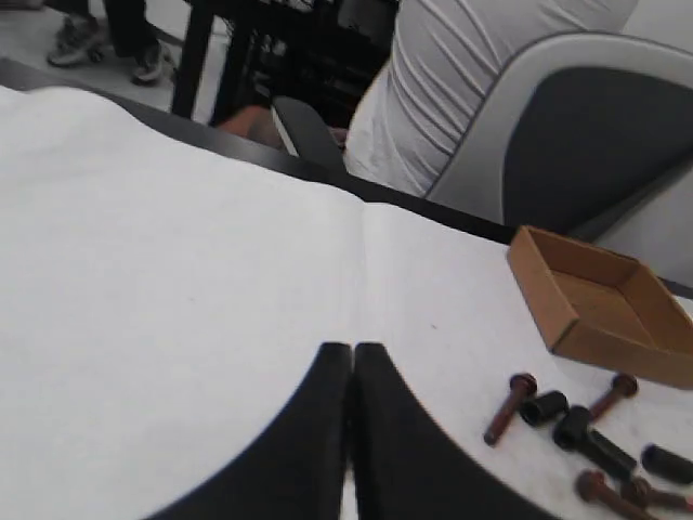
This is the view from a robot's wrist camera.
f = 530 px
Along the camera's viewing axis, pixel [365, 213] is 22 in out.
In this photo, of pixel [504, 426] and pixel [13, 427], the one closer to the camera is pixel [13, 427].
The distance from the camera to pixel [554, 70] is 26 in.
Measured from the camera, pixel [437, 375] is 15 in away.
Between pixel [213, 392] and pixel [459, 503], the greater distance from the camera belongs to pixel [213, 392].
